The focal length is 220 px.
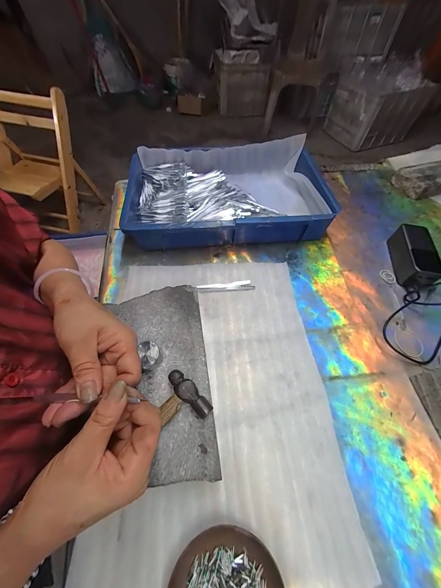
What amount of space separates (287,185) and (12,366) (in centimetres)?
64.3

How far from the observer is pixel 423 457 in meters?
0.294

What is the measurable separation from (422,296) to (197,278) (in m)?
0.445

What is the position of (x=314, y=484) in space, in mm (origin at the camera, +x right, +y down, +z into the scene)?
(114, 231, 271)

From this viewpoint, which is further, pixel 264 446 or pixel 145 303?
pixel 145 303

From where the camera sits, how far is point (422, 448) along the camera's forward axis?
299 millimetres

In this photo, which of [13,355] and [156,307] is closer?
[13,355]

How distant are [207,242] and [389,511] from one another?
0.489 meters

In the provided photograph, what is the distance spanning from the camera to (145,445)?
0.569 feet

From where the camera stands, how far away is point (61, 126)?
1.012 m

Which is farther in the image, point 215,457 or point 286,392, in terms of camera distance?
point 286,392

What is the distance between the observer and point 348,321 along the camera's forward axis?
39.8 cm

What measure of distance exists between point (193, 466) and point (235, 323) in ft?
0.680

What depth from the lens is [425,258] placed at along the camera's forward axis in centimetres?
42.3

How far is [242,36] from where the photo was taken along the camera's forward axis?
1.792 metres

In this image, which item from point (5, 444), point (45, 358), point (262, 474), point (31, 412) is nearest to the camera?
point (5, 444)

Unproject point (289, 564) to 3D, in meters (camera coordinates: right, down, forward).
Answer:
(0.071, 0.279, 0.229)

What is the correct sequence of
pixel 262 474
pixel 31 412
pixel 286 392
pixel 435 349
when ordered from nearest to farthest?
pixel 31 412 → pixel 262 474 → pixel 286 392 → pixel 435 349

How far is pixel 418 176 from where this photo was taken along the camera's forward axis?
58.6 centimetres

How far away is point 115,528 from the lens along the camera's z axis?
0.254 m

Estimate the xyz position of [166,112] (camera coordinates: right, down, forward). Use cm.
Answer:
(-55.0, -185.9, 228.0)

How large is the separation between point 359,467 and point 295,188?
0.579 m

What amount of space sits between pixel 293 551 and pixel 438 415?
0.844 ft
